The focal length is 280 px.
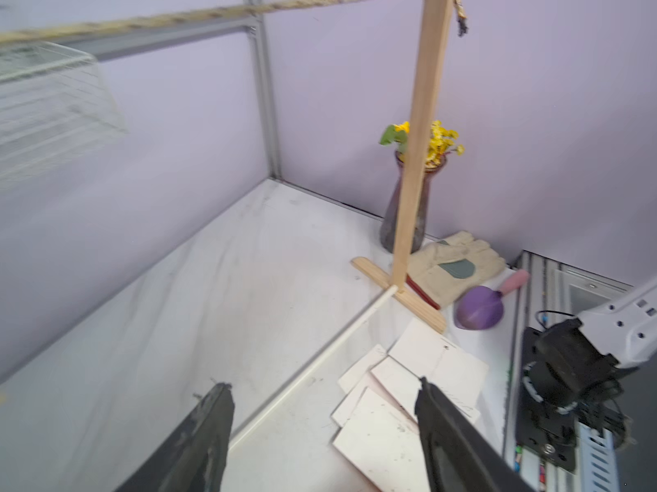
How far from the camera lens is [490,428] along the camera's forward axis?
0.411m

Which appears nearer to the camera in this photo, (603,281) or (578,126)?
(578,126)

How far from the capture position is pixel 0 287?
16.53 inches

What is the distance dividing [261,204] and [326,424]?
542 mm

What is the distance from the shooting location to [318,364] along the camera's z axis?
1.519 feet

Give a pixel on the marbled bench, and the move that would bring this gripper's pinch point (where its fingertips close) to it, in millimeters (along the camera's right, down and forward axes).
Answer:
[154, 341], offset (-310, 110, 399)

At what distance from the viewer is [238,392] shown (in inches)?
17.28

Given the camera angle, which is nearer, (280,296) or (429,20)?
(429,20)

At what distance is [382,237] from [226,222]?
0.398 m

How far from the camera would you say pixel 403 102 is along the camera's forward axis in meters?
0.600

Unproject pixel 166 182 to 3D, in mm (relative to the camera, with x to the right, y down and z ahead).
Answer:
(-348, -129, 594)

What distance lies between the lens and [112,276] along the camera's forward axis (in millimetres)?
565

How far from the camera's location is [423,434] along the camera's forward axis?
9.5 cm

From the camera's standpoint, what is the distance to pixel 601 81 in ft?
1.448

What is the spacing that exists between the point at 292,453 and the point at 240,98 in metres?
0.710

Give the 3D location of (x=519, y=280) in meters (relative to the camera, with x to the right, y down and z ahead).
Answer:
(0.396, 0.066, 0.577)

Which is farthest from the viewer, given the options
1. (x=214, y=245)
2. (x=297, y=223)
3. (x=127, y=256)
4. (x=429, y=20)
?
(x=297, y=223)

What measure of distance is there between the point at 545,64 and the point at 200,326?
0.739 metres

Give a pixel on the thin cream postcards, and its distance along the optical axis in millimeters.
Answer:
[439,358], 481 millimeters
